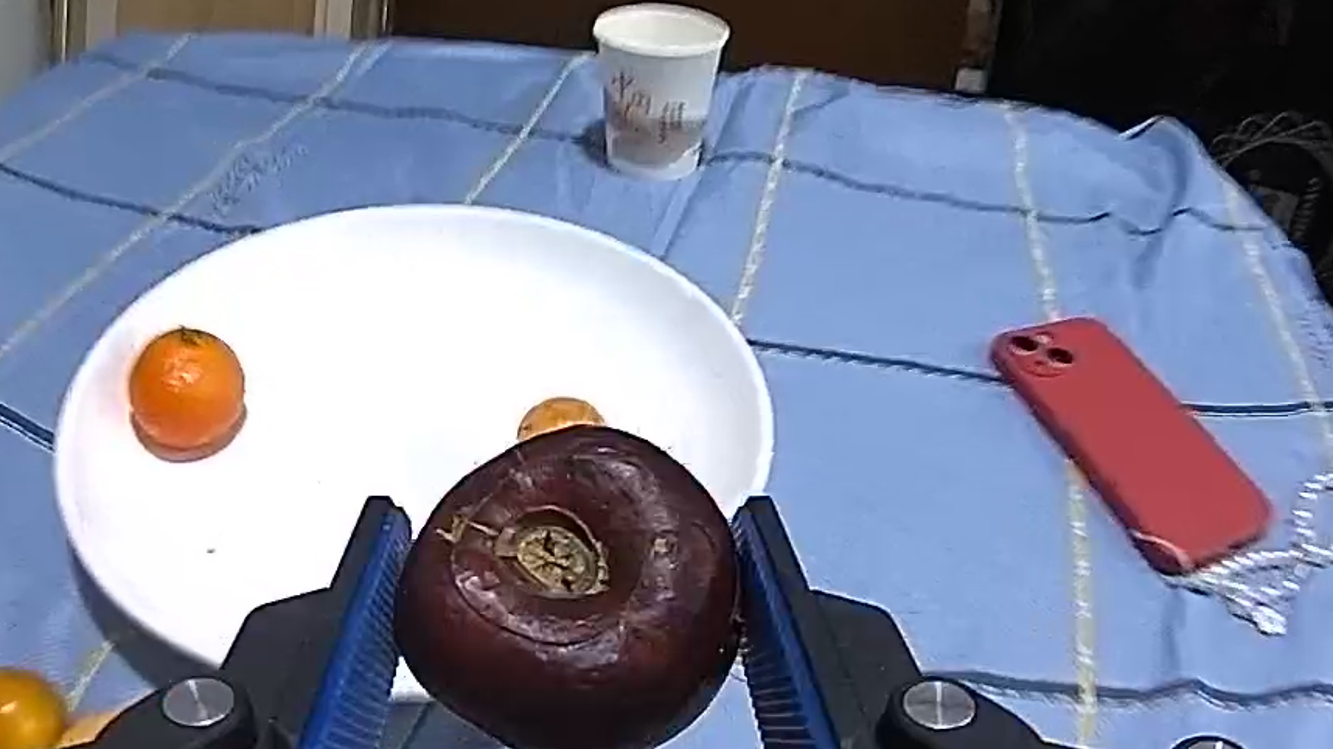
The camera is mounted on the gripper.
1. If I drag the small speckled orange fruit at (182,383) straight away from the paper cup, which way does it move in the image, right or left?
left
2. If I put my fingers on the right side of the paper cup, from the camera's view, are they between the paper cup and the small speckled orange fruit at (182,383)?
no
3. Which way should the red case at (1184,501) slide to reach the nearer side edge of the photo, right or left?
right
